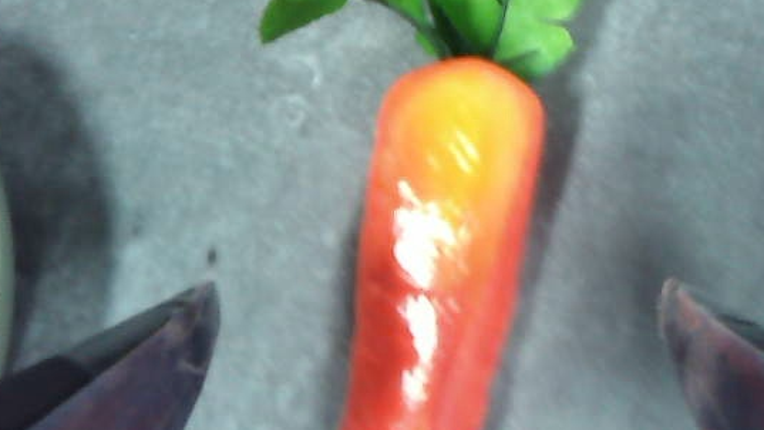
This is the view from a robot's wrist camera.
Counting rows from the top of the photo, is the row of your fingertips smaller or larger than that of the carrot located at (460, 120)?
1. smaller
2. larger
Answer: 2.
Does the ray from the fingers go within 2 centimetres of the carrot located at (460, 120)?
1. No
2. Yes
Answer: 1.
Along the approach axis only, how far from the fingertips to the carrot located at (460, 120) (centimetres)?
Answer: 1.4 centimetres.
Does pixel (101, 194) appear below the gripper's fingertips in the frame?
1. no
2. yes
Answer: 1.
